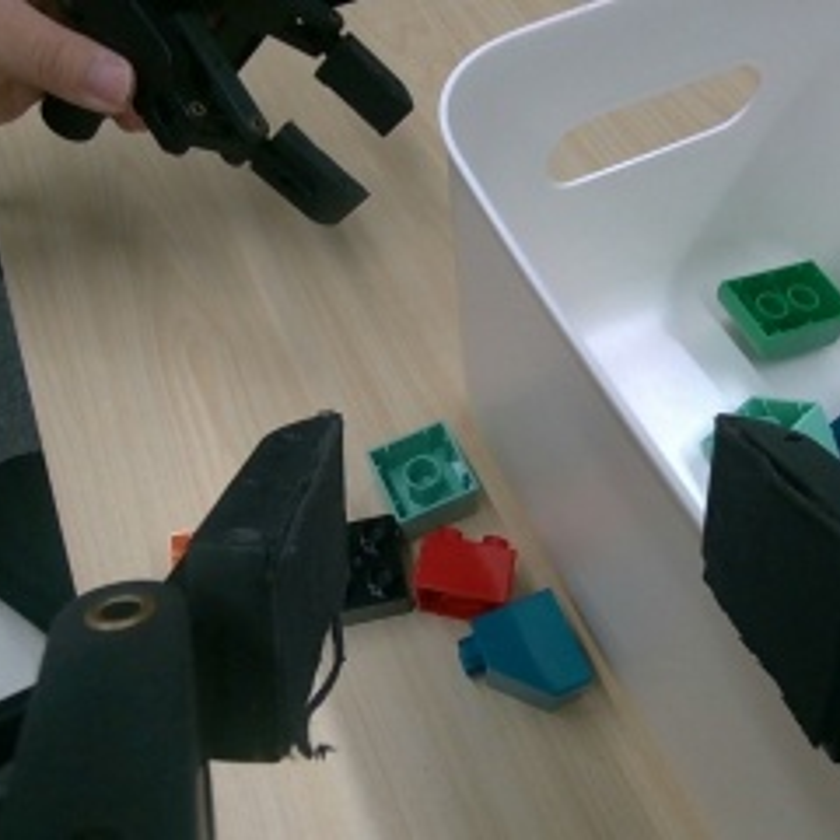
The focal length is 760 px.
Please work out how wide the red block @ 463,568 is. (Unit: cm) Format: JSON
Answer: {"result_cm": 3.1}
Of the green block @ 789,306 and the red block @ 463,568, which is a longer way from the camera? Format: JSON
Answer: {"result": "green block"}
Distance of the green block @ 789,306 relative to the red block @ 463,568? (Unit: cm) Format: JSON
Answer: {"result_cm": 17.1}
